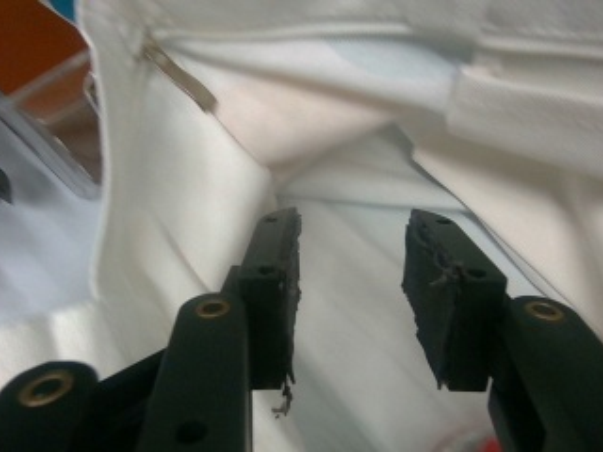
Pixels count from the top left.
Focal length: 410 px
Question: Estimate the extra distance from the camera to the spot at pixel [366, 221] compared with the spot at pixel [383, 121].
A. 5cm
B. 2cm
C. 1cm
D. 3cm
Answer: A. 5cm

Question: Less than 9cm between the lens and the spot at pixel [379, 215]?
A. No
B. Yes
Answer: A. No

Question: I'm trying to tell which is farther from the camera, the spot at pixel [191, 270] or the spot at pixel [304, 149].
A. the spot at pixel [304, 149]
B. the spot at pixel [191, 270]
Answer: A. the spot at pixel [304, 149]

Question: the depth at the spot at pixel [585, 258]?
A. 33cm
B. 18cm
Answer: B. 18cm

Question: From where this photo was taken, how far away is the spot at pixel [240, 134]?
A. 73cm
B. 9cm
C. 17cm
D. 36cm
Answer: C. 17cm

